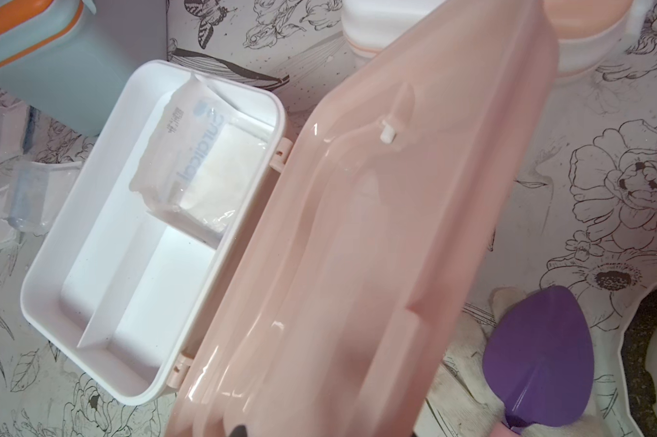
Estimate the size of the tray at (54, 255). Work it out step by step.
Real size ~ 21.2 cm
Edges: (84, 371), (222, 78)
Size in the image = sqrt((222 - 84)**2 + (371 - 78)**2) = 324 px
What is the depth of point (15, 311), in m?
0.443
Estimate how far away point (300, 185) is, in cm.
20.6
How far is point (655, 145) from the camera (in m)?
0.268
